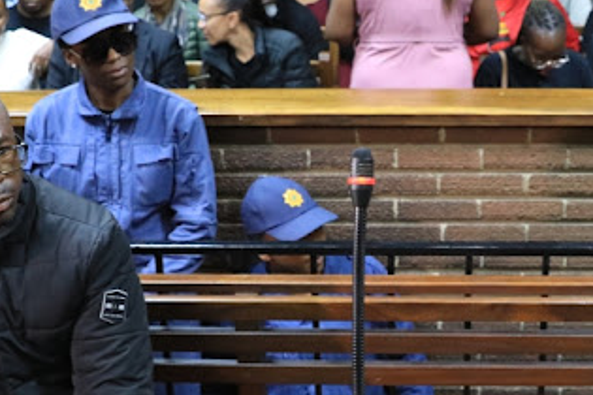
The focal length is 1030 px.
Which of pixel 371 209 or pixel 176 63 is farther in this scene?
pixel 176 63

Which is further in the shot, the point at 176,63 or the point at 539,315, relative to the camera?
the point at 176,63

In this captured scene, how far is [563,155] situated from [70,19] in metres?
1.53

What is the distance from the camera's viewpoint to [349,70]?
13.4 feet

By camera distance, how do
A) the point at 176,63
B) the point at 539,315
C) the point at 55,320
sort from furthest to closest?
the point at 176,63 → the point at 539,315 → the point at 55,320

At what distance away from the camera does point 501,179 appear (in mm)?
3267

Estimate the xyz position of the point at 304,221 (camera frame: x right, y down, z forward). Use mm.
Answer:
(25, 67, 3044)

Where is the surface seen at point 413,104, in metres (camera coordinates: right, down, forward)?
(0.37, -0.29, 3.21)

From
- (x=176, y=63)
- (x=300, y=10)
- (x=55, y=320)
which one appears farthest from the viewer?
(x=300, y=10)

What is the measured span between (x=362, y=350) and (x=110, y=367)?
3.79ft

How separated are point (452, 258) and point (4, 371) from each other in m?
1.76

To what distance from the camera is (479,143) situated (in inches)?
127

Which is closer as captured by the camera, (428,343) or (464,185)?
(428,343)

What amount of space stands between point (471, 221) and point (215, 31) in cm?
135

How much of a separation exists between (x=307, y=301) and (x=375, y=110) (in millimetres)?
778

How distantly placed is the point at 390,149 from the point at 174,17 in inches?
91.0

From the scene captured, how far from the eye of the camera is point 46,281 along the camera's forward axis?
2107 mm

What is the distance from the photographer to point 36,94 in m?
3.49

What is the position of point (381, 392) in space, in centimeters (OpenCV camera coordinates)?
(24, 54, 294)

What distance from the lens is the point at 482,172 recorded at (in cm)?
326

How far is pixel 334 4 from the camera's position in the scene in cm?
356

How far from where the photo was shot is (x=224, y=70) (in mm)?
4106

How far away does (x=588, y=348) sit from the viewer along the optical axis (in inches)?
105
